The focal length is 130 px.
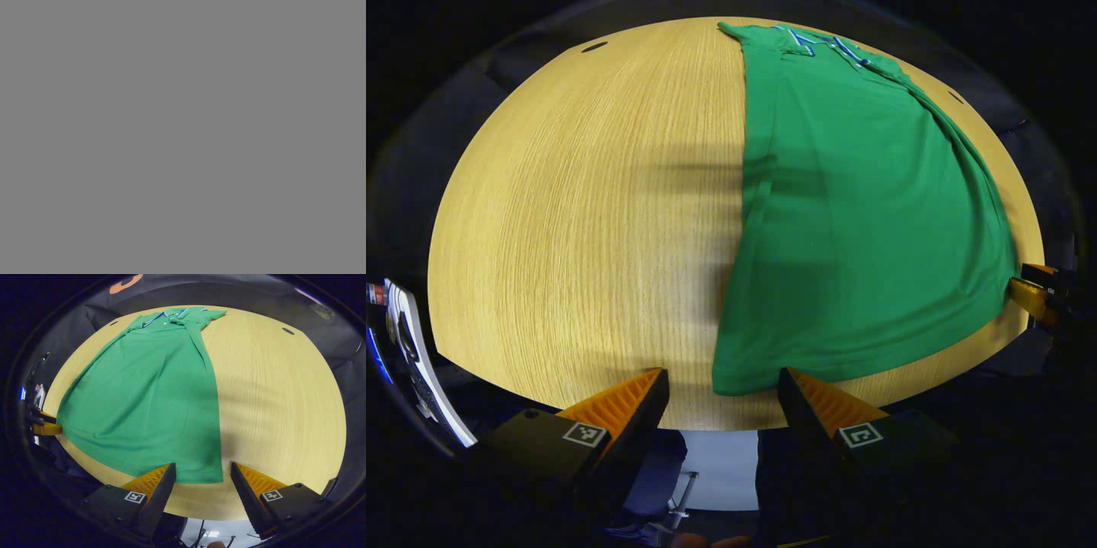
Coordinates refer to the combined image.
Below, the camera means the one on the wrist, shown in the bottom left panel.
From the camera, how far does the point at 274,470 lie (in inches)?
4.32

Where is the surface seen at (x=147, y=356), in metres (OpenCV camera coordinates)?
(-0.070, -0.115, 0.205)

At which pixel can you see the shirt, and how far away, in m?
[153,399], 0.168 m

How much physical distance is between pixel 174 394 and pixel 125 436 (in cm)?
9.5

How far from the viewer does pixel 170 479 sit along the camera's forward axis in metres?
0.115

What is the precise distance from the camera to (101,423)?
0.165 meters

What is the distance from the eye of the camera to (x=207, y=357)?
18.2cm

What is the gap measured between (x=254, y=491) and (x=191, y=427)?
10.8cm

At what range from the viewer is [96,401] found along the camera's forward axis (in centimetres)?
18.5

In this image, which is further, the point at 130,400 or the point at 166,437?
the point at 130,400

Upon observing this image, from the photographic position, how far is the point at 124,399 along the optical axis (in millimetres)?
174

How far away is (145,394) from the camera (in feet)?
0.568

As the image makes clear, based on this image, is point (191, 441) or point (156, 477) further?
point (191, 441)

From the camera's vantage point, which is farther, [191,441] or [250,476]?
[191,441]

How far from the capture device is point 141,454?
14.5cm

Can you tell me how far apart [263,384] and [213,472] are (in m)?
0.161

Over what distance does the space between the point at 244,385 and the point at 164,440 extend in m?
0.140

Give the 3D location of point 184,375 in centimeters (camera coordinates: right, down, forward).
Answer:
(0.2, -6.0, 17.6)
